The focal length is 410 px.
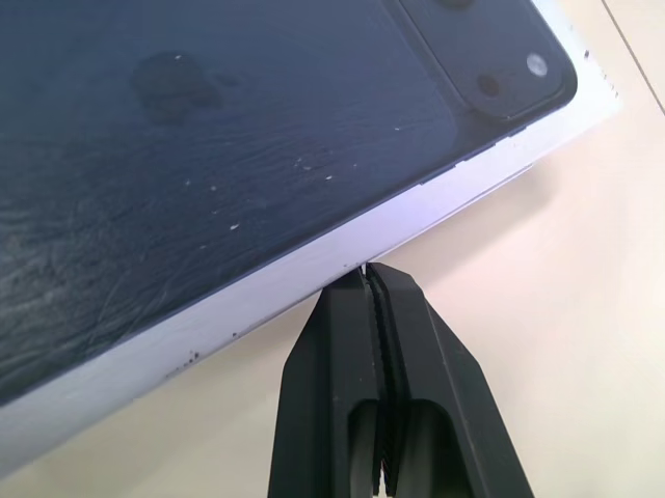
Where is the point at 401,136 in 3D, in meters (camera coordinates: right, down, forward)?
(0.018, -0.028, 0.102)

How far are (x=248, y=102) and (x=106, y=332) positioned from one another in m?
0.056

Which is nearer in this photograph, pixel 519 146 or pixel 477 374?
pixel 477 374

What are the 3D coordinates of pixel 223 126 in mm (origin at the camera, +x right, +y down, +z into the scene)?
(-22, -26, 88)

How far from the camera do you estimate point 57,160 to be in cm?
7.7

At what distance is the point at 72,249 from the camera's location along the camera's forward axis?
0.244 feet

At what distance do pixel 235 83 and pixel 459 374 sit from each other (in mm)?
75

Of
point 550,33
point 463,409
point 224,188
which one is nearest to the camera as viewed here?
point 463,409

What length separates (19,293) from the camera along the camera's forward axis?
0.069 metres

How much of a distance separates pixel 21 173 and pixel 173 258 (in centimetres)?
3.1

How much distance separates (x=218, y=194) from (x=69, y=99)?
0.034m

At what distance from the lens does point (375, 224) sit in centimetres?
8.9

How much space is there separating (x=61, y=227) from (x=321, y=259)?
1.91 inches

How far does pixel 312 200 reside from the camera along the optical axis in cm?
8.9

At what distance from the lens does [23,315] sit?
69mm

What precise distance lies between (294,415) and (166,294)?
0.033 m

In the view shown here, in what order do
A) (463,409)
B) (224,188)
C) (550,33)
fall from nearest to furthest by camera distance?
(463,409), (224,188), (550,33)

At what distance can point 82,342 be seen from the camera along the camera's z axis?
0.070 metres

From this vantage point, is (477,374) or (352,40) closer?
(477,374)

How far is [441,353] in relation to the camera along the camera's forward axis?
0.220ft

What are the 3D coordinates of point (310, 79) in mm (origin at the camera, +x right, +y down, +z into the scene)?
(-4, -41, 98)

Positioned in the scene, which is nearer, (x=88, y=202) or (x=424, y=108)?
(x=88, y=202)

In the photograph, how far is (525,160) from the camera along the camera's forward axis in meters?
0.107
